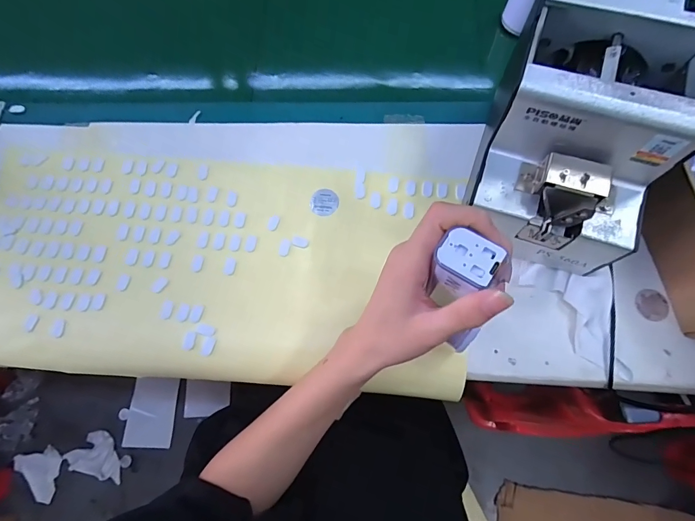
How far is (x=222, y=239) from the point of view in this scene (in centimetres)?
38.5

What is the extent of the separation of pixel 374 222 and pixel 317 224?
5.8 centimetres

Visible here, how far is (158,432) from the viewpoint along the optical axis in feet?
3.552

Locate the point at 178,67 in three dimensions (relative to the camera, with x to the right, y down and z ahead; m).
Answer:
(-0.392, -0.448, 0.868)

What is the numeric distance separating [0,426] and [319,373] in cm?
126.5

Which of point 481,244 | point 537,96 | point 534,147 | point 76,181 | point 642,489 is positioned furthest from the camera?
point 642,489

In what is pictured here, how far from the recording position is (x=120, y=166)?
41.4cm

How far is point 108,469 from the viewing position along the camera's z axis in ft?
3.369

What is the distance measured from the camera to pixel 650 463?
915 millimetres

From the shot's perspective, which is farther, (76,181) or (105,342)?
(76,181)

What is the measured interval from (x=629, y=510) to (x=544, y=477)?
0.208 metres

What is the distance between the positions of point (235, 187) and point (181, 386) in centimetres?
90.6

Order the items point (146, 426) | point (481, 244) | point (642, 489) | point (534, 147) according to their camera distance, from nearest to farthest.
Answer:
point (481, 244)
point (534, 147)
point (642, 489)
point (146, 426)

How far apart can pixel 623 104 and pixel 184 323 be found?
389 millimetres

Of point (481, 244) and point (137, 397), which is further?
point (137, 397)

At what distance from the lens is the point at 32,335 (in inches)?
14.37

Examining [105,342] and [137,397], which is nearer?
[105,342]

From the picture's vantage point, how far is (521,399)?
0.804m

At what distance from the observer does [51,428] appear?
1098 mm

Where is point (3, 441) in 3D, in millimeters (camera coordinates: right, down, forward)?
(-965, 507, 1048)

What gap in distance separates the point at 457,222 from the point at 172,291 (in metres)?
0.286

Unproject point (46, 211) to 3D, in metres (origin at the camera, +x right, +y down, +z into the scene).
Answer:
(-0.325, -0.054, 0.405)

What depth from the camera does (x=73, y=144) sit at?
1.395 ft
